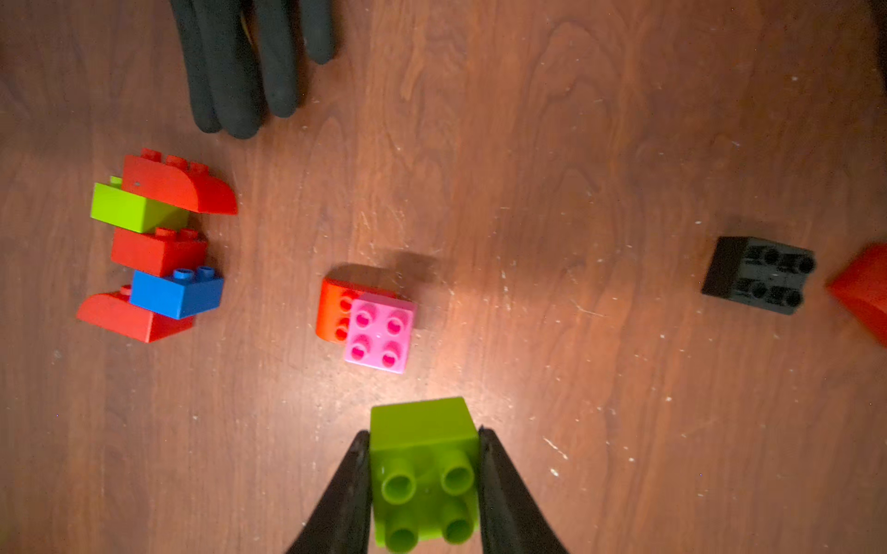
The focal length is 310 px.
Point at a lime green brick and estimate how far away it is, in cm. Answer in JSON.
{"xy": [423, 435], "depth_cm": 8.6}
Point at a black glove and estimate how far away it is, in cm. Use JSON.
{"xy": [220, 58], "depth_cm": 17.1}
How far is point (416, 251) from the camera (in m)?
0.194
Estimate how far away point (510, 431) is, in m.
0.200
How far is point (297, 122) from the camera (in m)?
0.191
